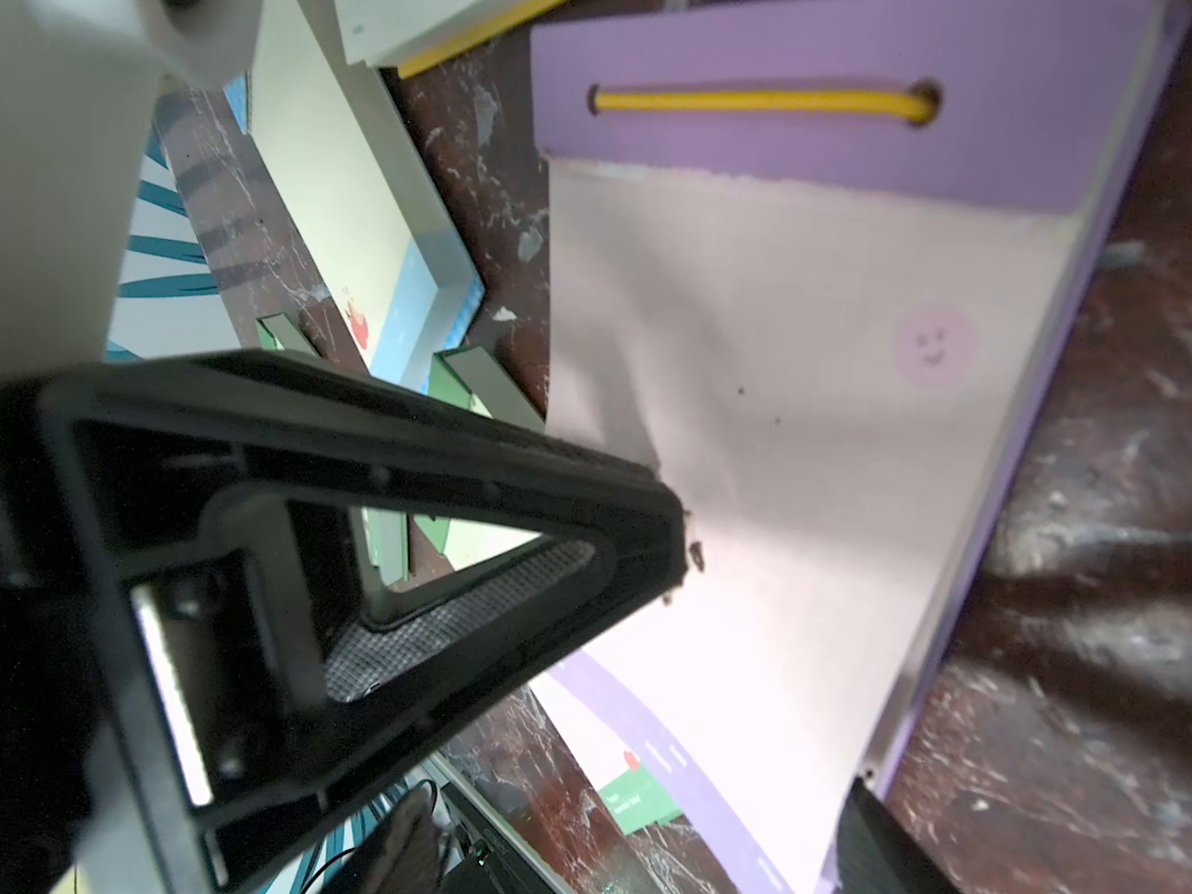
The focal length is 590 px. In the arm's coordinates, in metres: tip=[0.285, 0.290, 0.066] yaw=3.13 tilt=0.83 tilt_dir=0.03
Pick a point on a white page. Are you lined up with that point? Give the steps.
White page: at (751, 306)
Spot straight below the gripper: (770, 692)
Offset right in the image ≈ -0.013 m
Offset up in the image ≈ 0.069 m
Image right, in the arm's axes = (cos(yaw), sin(yaw)) = (cos(3.13), sin(3.13)) = (-1.000, 0.012)
Image up, in the arm's axes = (-sin(yaw), cos(yaw)) = (-0.012, -1.000)
Move = offset right · image right + offset up · image up = -0.013 · (-1.000, 0.012) + 0.069 · (-0.012, -1.000) = (0.012, -0.069) m
New position = tip + move = (0.285, 0.290) + (0.012, -0.069) = (0.297, 0.221) m
Length of the move = √(0.012² + (-0.069)²) = 0.070 m
Lined up (within 0.02 m)? 0.070 ≥ 0.02, so no
